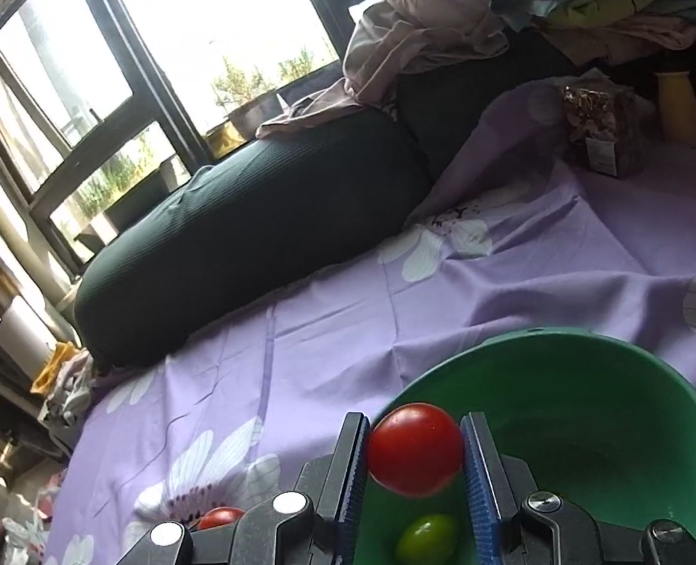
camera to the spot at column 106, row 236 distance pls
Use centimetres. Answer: 138.7 cm
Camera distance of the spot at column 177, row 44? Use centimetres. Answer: 110.2 cm
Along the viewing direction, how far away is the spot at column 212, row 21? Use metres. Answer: 1.094 m
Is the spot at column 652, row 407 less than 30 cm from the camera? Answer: yes
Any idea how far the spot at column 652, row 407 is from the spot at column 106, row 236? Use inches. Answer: 64.9 in
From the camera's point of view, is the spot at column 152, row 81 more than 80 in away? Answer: no
